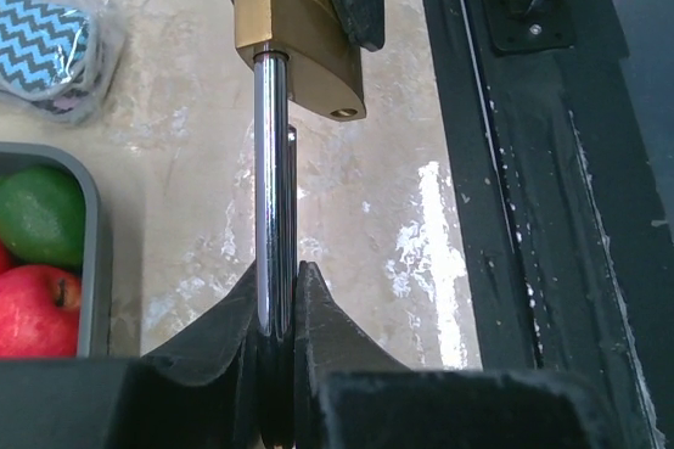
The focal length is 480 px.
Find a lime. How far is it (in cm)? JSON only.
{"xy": [35, 205], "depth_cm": 32.8}
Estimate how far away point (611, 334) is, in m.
0.332
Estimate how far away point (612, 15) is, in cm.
41.1
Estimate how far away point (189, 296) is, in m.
0.365
